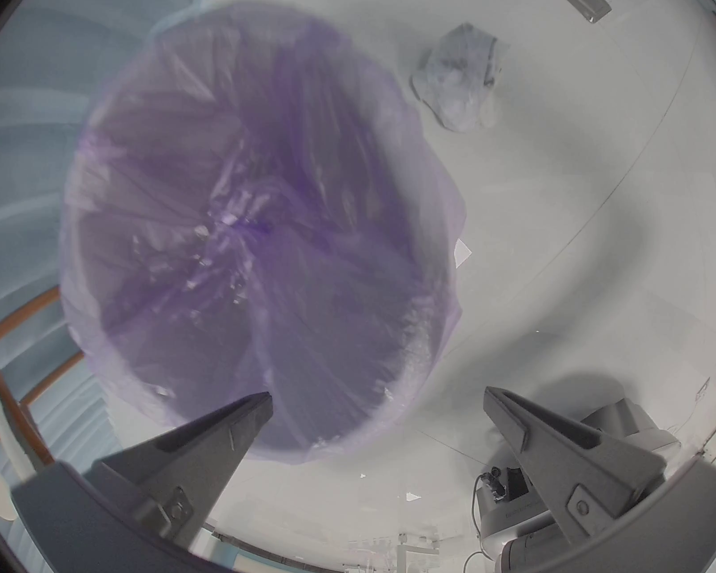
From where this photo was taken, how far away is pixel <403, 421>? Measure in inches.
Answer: 16.7 inches, roughly.
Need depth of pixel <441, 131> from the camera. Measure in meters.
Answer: Pixel <441, 131> sits about 0.242 meters away.
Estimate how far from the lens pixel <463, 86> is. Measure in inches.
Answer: Close to 6.9 inches.
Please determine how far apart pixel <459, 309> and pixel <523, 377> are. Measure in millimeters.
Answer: Approximately 215 millimeters.
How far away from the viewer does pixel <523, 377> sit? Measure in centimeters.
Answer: Somewhere near 35.1 centimeters.
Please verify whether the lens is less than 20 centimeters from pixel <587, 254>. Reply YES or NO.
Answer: NO
